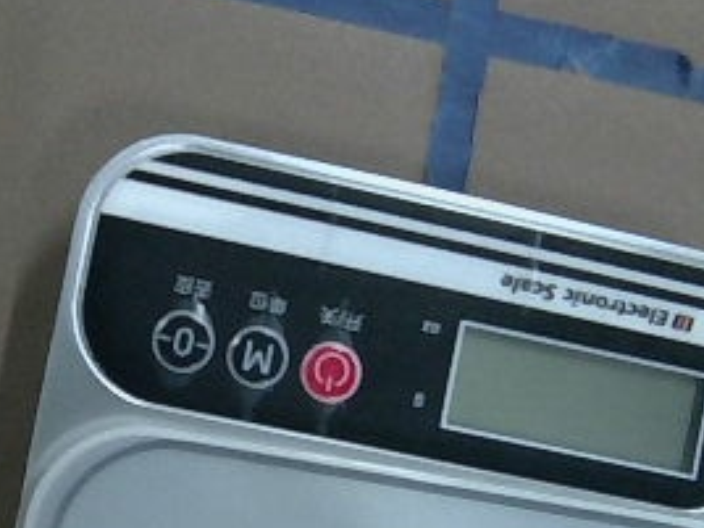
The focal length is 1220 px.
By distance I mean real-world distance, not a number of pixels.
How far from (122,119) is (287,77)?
0.036 meters

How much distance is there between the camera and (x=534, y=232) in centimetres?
25.1

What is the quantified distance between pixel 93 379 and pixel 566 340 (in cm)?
9.4

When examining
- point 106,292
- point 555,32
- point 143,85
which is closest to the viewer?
point 106,292

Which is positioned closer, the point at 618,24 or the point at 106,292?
the point at 106,292

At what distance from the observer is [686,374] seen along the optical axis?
10.09 inches

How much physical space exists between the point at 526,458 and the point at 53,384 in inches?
3.69

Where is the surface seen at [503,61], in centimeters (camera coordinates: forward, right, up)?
(27.3, 3.1, 4.2)

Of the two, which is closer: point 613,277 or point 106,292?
point 106,292

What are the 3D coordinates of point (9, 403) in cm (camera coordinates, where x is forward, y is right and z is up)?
(23.6, -6.8, -2.7)

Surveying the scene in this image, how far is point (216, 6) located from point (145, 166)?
44 millimetres

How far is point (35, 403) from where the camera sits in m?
0.238

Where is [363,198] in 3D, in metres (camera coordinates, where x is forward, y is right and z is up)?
(0.242, 0.002, 0.012)

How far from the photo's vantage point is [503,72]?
273 mm

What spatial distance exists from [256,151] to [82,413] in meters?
0.060

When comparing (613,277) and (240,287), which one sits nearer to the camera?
(240,287)

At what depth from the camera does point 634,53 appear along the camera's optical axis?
0.925 feet

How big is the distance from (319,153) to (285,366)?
0.164 feet

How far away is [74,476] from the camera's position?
209 millimetres

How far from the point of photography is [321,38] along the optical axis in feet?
0.862

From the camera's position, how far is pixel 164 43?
0.253 meters

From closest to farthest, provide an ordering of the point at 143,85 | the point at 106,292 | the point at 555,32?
the point at 106,292 → the point at 143,85 → the point at 555,32

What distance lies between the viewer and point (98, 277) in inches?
8.90
